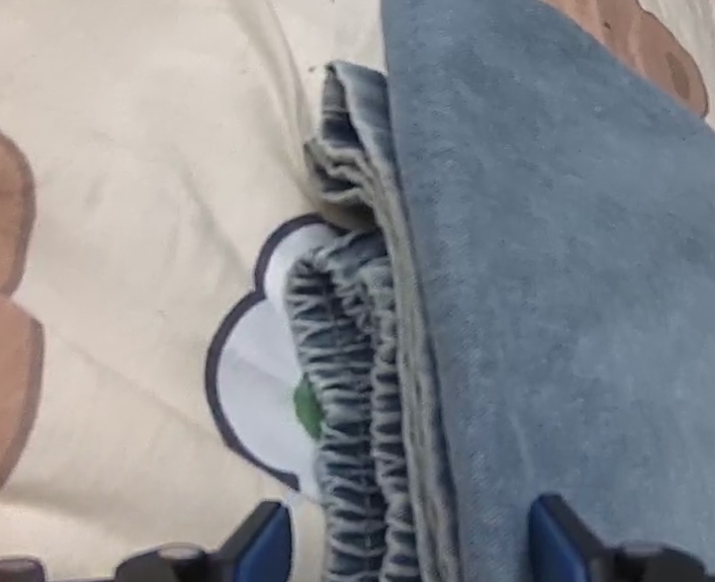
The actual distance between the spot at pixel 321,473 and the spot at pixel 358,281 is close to 54 mm.
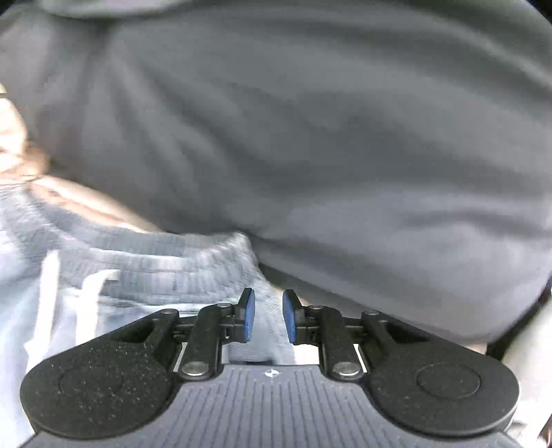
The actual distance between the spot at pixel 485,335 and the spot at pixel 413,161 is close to 184 mm.
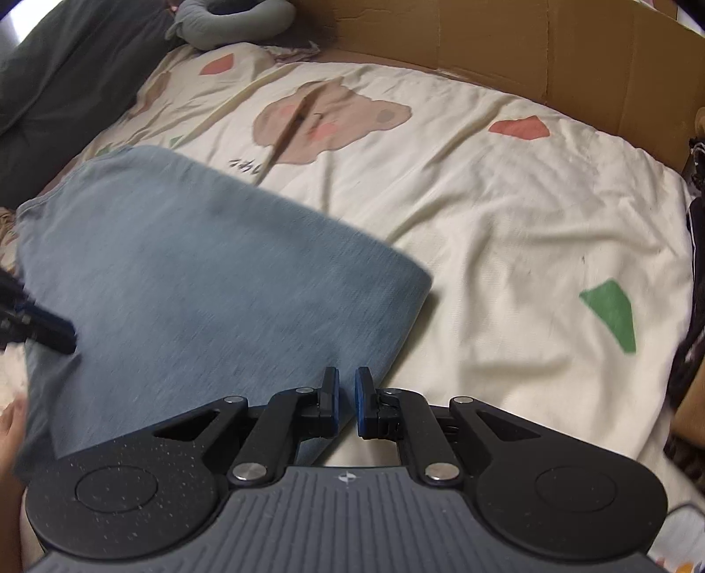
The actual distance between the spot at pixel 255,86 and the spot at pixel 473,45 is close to 359 mm.
